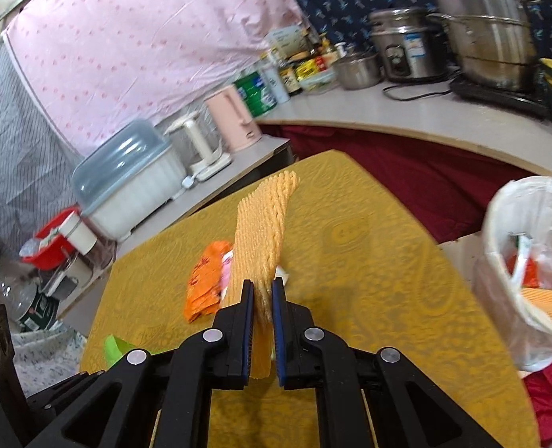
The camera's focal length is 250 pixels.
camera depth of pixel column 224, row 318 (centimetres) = 9
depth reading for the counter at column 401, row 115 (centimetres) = 47
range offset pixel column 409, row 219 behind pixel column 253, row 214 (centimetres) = 13
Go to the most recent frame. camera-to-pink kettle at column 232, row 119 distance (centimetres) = 82
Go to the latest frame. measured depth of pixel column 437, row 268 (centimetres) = 23
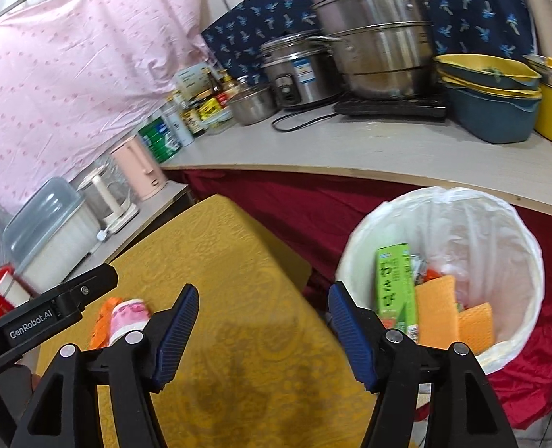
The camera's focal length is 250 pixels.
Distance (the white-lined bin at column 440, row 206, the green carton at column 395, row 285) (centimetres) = 13
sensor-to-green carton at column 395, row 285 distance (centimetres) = 30
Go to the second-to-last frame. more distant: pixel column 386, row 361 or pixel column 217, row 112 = pixel column 217, row 112
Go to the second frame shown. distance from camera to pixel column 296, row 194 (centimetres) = 68
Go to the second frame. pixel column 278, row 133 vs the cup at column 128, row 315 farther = pixel column 278, row 133
